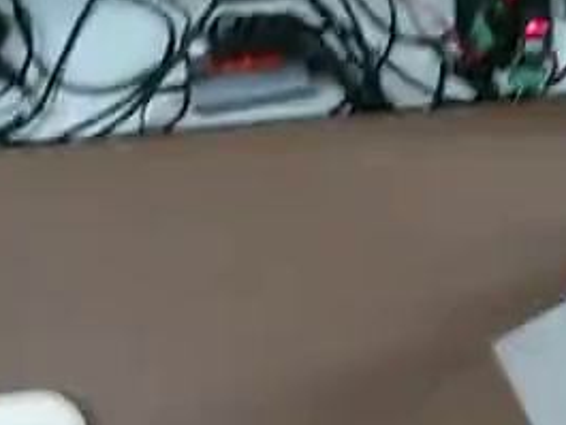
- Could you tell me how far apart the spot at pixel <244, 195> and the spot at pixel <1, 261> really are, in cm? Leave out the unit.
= 19.2
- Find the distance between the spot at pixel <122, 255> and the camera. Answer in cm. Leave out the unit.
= 64.4
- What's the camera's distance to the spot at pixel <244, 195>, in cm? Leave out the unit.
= 65.9
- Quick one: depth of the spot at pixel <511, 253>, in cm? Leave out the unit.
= 64.5
